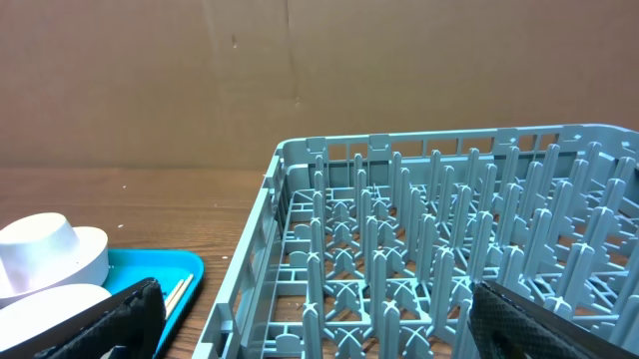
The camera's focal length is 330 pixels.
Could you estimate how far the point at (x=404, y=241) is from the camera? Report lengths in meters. 0.386
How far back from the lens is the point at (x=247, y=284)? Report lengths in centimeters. 25.4
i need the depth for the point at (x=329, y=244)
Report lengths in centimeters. 39.7
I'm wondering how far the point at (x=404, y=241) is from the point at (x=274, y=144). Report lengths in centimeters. 34.4
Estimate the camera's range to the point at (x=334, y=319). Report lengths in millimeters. 303
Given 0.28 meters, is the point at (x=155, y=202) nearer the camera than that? Nope
